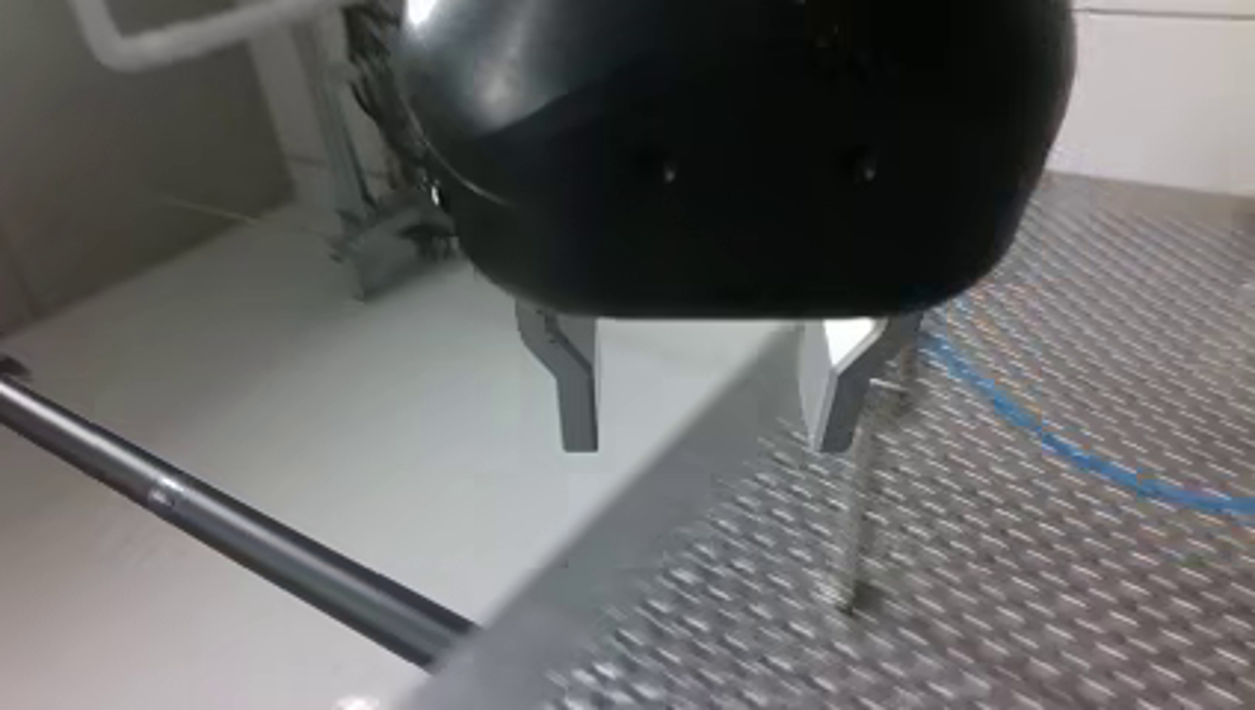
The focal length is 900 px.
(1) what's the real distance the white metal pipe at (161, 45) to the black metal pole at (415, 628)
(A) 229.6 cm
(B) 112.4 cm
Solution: (A) 229.6 cm
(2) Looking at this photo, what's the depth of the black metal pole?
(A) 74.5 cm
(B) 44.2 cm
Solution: (B) 44.2 cm
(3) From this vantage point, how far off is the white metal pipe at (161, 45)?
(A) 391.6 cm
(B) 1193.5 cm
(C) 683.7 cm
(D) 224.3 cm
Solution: (D) 224.3 cm
